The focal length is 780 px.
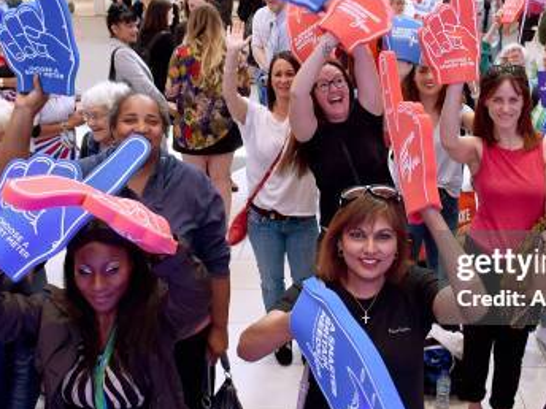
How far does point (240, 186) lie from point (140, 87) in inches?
82.1

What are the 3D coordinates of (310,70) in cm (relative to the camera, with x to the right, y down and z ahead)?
(14, -49, 283)

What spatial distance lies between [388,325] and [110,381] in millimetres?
698

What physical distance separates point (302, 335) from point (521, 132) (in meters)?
1.73

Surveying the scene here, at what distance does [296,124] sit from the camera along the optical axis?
120 inches

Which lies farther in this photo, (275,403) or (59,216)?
(275,403)

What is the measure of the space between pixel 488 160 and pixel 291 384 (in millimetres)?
1446

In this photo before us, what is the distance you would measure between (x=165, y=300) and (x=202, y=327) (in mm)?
407

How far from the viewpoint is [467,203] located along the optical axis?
368 cm

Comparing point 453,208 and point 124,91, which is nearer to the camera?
point 124,91

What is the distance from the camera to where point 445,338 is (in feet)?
13.0

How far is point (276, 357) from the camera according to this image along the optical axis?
3863mm

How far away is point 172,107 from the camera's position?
4901mm

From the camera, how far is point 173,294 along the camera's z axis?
1945 millimetres

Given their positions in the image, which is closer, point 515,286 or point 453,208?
point 515,286

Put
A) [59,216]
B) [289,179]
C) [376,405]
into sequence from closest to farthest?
[376,405]
[59,216]
[289,179]

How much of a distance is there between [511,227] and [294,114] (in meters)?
0.94

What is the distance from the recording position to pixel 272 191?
3468 millimetres

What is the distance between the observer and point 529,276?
2.93 m

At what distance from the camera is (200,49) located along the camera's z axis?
4.61 meters

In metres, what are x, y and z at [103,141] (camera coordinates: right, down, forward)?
(-0.69, -0.26, 3.27)

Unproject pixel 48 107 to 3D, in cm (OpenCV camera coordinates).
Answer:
(-109, -48, 393)

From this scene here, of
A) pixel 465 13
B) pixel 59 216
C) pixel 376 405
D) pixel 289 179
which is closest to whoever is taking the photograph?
pixel 376 405
